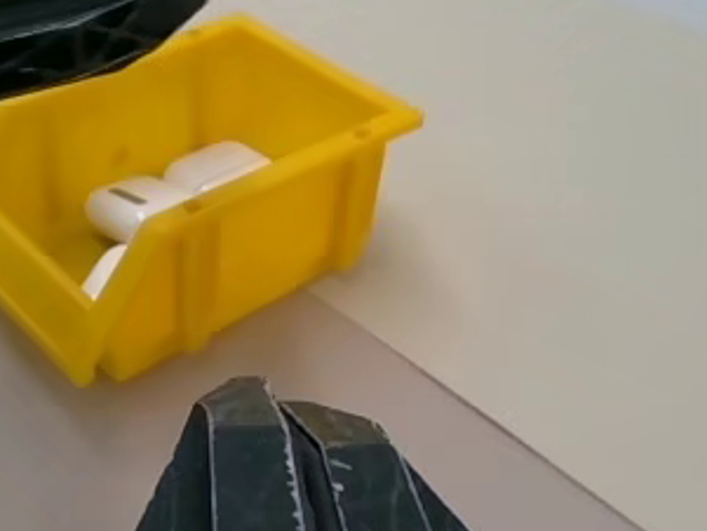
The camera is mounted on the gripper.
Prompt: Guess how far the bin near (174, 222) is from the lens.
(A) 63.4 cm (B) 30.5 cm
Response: B

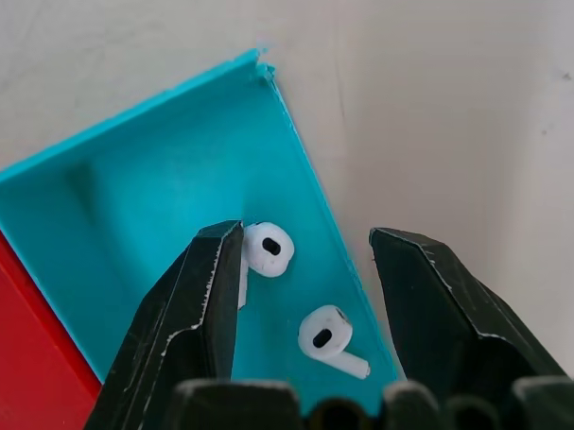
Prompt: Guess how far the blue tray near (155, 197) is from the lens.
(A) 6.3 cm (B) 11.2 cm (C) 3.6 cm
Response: B

